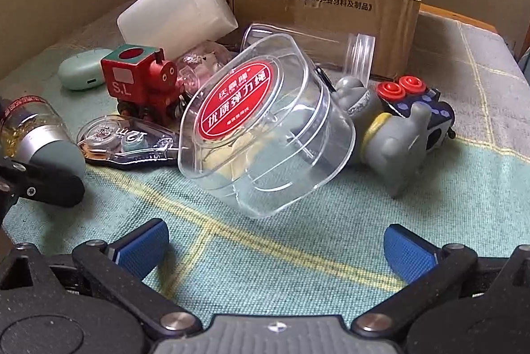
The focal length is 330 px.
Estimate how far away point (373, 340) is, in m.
0.053
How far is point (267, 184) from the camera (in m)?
0.134
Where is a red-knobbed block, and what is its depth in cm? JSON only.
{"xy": [439, 114], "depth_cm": 18.7}
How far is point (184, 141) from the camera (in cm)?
15.4
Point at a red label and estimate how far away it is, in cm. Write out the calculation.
Pixel: (239, 100)
Opposite edges: (199, 134), (269, 64)
Span in the image = √((269 - 199)² + (134 - 64)²) = 99 px
Physical span ≈ 4.4 cm
Distance = focal length · physical span / span in the image = 330 · 4.4 / 99 = 14.7 cm
